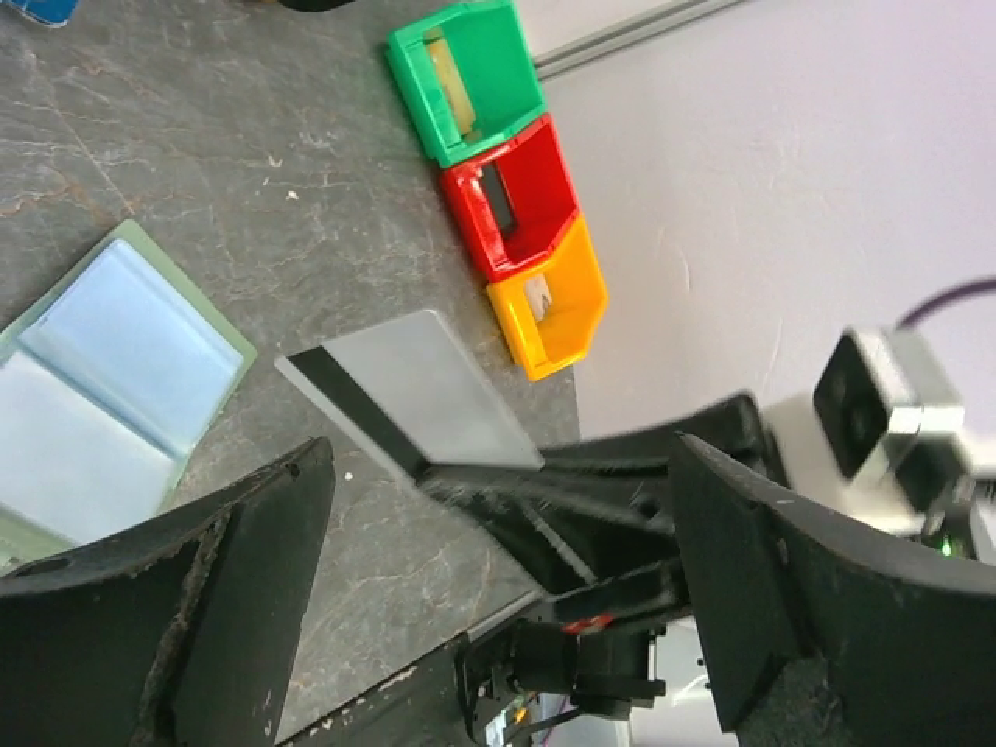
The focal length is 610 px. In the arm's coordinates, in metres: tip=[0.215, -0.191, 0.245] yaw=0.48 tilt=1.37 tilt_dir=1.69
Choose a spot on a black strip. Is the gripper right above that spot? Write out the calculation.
Black strip: pixel (316, 364)
Where the gripper would land: (37, 500)
Offset right in the picture: about -0.003 m
Offset up in the picture: about 0.032 m
Picture right, in the arm's axes = (cos(yaw), sin(yaw)) = (cos(0.48), sin(0.48)) = (0.887, 0.462)
Picture up, in the arm's axes = (-sin(yaw), cos(yaw)) = (-0.462, 0.887)
Move = offset right * picture right + offset up * picture up = -0.003 * (0.887, 0.462) + 0.032 * (-0.462, 0.887) = (-0.017, 0.027) m
New position = tip + move = (0.215, -0.191) + (-0.017, 0.027) = (0.198, -0.164) m
Length of the move = sqrt((-0.017)^2 + 0.027^2) = 0.032 m
Lined up (within 0.02 m)? 0.032 >= 0.02, so no
